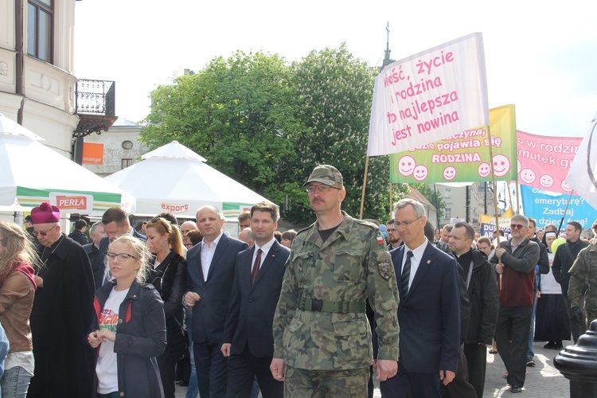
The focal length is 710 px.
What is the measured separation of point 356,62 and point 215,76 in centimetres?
801

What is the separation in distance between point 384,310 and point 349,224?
624 millimetres

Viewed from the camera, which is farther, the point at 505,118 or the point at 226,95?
the point at 226,95

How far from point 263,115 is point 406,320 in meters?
33.5

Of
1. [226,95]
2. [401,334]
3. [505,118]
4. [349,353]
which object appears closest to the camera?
[349,353]

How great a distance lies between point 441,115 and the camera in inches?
394

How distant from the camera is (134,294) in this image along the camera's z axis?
4.96m

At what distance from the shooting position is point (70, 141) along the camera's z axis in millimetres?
21547

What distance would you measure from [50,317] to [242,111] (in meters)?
32.6

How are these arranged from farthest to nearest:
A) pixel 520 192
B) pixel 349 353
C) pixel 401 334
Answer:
pixel 520 192 → pixel 401 334 → pixel 349 353

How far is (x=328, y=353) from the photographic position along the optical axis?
4.57 metres

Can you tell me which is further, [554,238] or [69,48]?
[69,48]

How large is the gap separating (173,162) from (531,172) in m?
7.87

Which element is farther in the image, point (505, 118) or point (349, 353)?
point (505, 118)

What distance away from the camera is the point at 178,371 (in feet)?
32.3

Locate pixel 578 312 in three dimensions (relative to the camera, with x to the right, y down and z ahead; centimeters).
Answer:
(395, 160, 1005)

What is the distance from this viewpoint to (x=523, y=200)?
60.3 feet

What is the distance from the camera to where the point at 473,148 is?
526 inches

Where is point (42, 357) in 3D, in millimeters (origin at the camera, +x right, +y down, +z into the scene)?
(-2385, 1473, 6641)

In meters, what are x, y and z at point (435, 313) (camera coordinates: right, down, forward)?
(1.08, 0.90, 5.59)

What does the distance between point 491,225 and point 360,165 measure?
17.1m

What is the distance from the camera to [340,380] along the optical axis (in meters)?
4.63

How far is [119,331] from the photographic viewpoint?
191 inches
